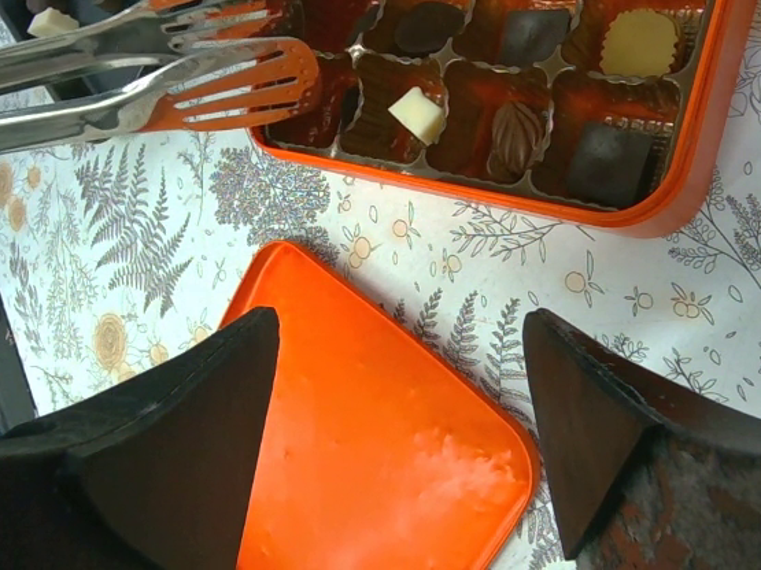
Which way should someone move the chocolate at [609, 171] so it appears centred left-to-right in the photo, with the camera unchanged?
Left.

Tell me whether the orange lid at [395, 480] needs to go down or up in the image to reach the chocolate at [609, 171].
Up.

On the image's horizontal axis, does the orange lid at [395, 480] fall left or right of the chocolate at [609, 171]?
Left.

